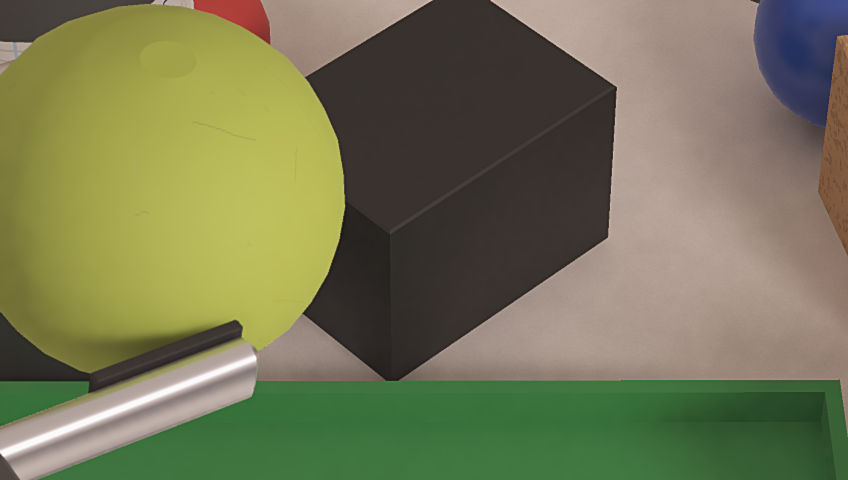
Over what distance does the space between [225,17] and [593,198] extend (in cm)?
13.9

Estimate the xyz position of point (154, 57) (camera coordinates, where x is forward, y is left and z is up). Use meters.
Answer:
(0.503, 0.045, 0.031)

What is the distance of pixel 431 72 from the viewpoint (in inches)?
38.37

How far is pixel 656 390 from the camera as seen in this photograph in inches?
37.29

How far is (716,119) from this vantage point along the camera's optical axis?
3.484 feet

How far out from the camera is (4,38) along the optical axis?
2.806ft

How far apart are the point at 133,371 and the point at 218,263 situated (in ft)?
0.074

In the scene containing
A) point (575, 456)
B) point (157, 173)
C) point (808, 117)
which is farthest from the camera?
point (808, 117)

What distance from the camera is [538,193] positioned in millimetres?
972

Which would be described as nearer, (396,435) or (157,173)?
(157,173)

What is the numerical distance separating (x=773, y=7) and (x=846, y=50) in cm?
5.5

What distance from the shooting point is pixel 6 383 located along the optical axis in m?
0.950

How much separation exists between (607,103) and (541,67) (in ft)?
0.081

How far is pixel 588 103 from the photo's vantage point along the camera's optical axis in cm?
96.4

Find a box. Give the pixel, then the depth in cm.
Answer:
(457,177), 94.0 cm

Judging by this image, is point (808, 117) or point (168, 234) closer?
point (168, 234)

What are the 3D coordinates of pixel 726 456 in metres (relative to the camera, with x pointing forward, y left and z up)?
(0.946, -0.095, -0.068)

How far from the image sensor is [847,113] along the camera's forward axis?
0.987 metres
